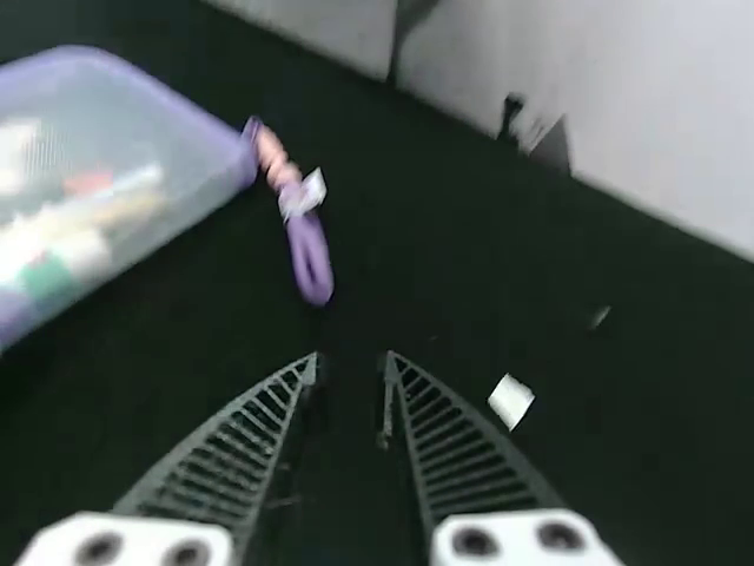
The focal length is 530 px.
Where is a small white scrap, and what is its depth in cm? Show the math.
Pixel: (511, 397)
Endpoints: (494, 391), (524, 413)
Apparent size = √((524 − 494)² + (413 − 391)²) = 37 px
Real size ≈ 2.0 cm
Distance = focal length × real size / apparent size = 530 × 2.0 / 37 = 28.6 cm
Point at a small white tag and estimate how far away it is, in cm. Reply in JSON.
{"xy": [299, 199], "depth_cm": 31.1}
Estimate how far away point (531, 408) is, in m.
0.299
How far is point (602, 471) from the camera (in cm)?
29.2
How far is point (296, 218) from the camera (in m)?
0.302
